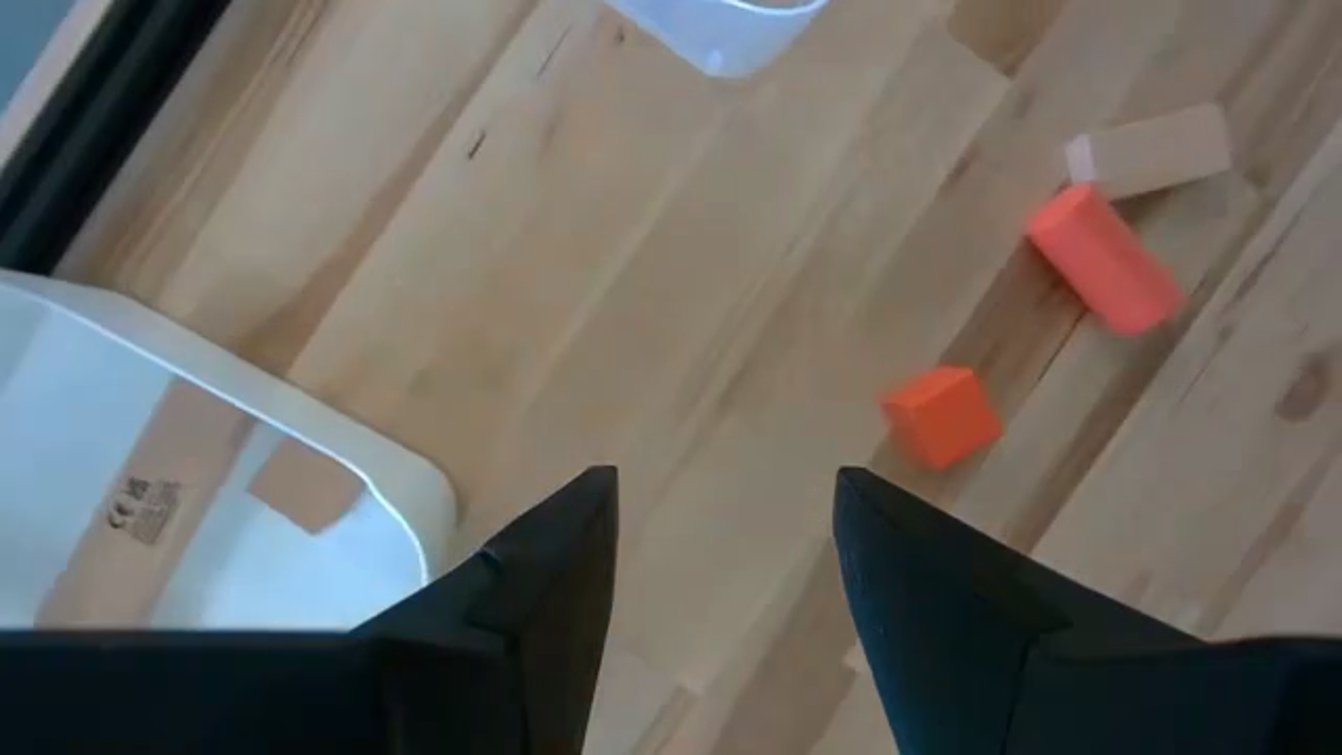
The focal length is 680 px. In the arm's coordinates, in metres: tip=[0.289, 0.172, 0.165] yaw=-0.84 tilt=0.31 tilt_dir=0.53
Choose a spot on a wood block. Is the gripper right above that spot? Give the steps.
Wood block: pixel (1152, 152)
Going straight down, the gripper lands at: (675, 411)
Error right in the picture ≈ 0.198 m
Error up in the picture ≈ 0.107 m
Picture right, in the arm's axes = (cos(yaw), sin(yaw)) = (cos(-0.84), sin(-0.84)) = (0.667, -0.745)
Picture up, in the arm's axes = (-sin(yaw), cos(yaw)) = (0.745, 0.667)
Move = error right × picture right + error up × picture up = 0.198 × (0.667, -0.745) + 0.107 × (0.745, 0.667) = (0.212, -0.076) m
Goal = tip + move = (0.289, 0.172) + (0.212, -0.076) = (0.501, 0.096) m
Distance to move = √(0.212² + (-0.076)²) = 0.225 m
Lined up (within 0.02 m)? 0.225 ≥ 0.02, so no
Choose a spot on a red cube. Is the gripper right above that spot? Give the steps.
Red cube: pixel (938, 412)
Going straight down, the gripper lands at: (675, 411)
Error right in the picture ≈ 0.103 m
Error up in the picture ≈ 0.001 m
Picture right, in the arm's axes = (cos(yaw), sin(yaw)) = (cos(-0.84), sin(-0.84)) = (0.667, -0.745)
Picture up, in the arm's axes = (-sin(yaw), cos(yaw)) = (0.745, 0.667)
Move = error right × picture right + error up × picture up = 0.103 × (0.667, -0.745) + 0.001 × (0.745, 0.667) = (0.069, -0.076) m
Goal = tip + move = (0.289, 0.172) + (0.069, -0.076) = (0.358, 0.096) m
Distance to move = √(0.069² + (-0.076)²) = 0.103 m
Lined up (within 0.02 m)? 0.103 ≥ 0.02, so no
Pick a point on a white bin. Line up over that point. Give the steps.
White bin: pixel (246, 550)
Going straight down, the gripper lands at: (675, 411)
Error right in the picture ≈ -0.177 m
Error up in the picture ≈ -0.055 m
Picture right, in the arm's axes = (cos(yaw), sin(yaw)) = (cos(-0.84), sin(-0.84)) = (0.667, -0.745)
Picture up, in the arm's axes = (-sin(yaw), cos(yaw)) = (0.745, 0.667)
Move = error right × picture right + error up × picture up = -0.177 × (0.667, -0.745) + (-0.055) × (0.745, 0.667) = (-0.159, 0.095) m
Goal = tip + move = (0.289, 0.172) + (-0.159, 0.095) = (0.130, 0.267) m
Distance to move = √((-0.159)² + 0.095²) = 0.185 m
Lined up before the move (within 0.02 m)? 0.185 ≥ 0.02, so no
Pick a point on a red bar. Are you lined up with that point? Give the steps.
Red bar: pixel (1101, 259)
Going straight down, the gripper lands at: (675, 411)
Error right in the picture ≈ 0.171 m
Error up in the picture ≈ 0.062 m
Picture right, in the arm's axes = (cos(yaw), sin(yaw)) = (cos(-0.84), sin(-0.84)) = (0.667, -0.745)
Picture up, in the arm's axes = (-sin(yaw), cos(yaw)) = (0.745, 0.667)
Move = error right × picture right + error up × picture up = 0.171 × (0.667, -0.745) + 0.062 × (0.745, 0.667) = (0.160, -0.086) m
Goal = tip + move = (0.289, 0.172) + (0.160, -0.086) = (0.449, 0.086) m
Distance to move = √(0.160² + (-0.086)²) = 0.182 m
Lined up (within 0.02 m)? 0.182 ≥ 0.02, so no
